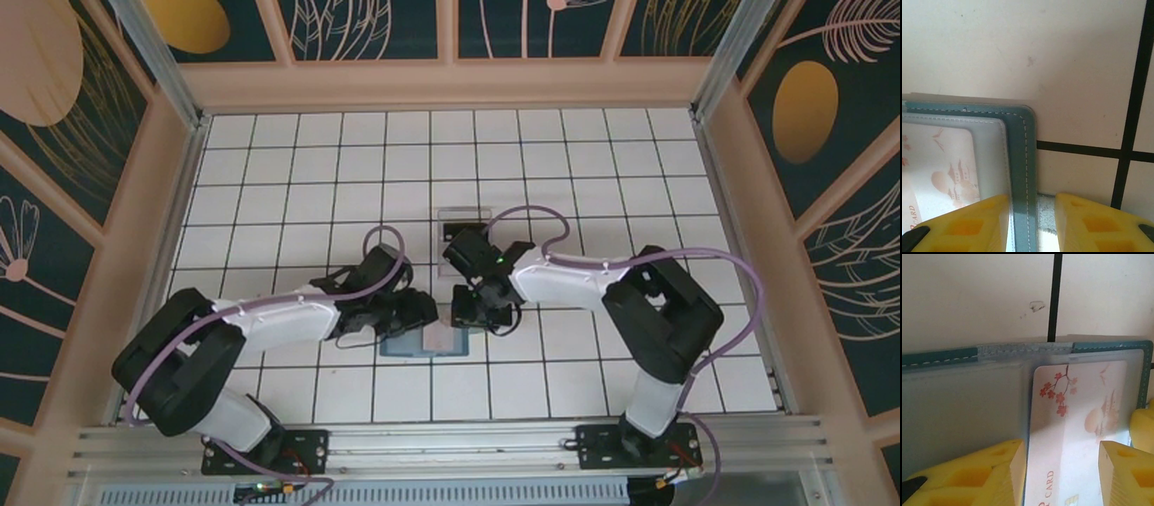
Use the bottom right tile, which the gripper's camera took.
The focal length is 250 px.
[request] From the wrist camera view, how far is the credit cards located at [1075, 417] from the fingertips?
[reply] About 29 mm straight-line.
